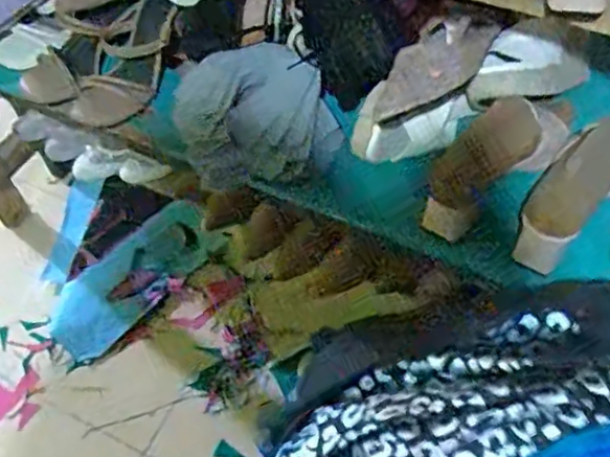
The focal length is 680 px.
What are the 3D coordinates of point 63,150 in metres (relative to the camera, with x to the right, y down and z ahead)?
(-0.530, -0.172, 1.502)

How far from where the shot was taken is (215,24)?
91.5cm

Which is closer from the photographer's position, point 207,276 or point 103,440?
point 103,440

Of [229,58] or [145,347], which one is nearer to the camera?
[229,58]

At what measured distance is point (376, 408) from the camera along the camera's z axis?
665 millimetres

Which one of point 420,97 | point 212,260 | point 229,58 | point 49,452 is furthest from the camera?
point 212,260

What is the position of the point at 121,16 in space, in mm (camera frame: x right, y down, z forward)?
(-245, -284, 914)

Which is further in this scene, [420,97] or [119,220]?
[119,220]

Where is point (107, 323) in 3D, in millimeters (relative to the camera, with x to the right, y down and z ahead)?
(-417, 201, 1444)

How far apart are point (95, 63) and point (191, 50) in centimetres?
13.3

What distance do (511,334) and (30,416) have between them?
3.352ft

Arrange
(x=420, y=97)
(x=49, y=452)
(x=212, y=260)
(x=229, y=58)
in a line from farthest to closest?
(x=212, y=260) > (x=49, y=452) > (x=229, y=58) > (x=420, y=97)

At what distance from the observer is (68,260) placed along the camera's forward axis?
1.51 metres

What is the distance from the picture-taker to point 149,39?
94.1 centimetres

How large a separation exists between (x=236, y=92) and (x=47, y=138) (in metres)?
0.81

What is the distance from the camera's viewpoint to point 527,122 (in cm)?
71.9

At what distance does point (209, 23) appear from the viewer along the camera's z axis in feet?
3.00

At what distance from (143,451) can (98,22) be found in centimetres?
79.5

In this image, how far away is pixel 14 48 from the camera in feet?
3.15

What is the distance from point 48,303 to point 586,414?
1.22m

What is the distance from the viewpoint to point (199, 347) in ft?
4.60

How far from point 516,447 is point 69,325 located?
1.14 m

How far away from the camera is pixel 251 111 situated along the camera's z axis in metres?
0.83
